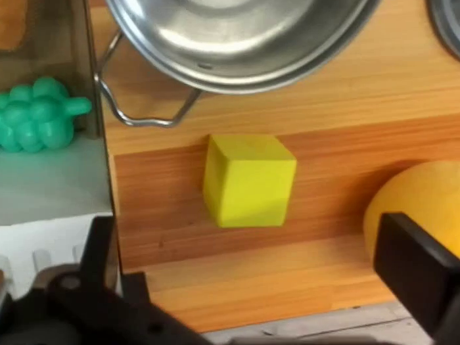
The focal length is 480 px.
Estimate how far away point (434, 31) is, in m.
0.199
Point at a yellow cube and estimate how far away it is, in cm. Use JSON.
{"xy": [251, 164], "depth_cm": 17.8}
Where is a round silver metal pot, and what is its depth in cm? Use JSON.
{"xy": [239, 15], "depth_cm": 18.1}
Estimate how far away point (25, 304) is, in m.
0.112
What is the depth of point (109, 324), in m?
0.091
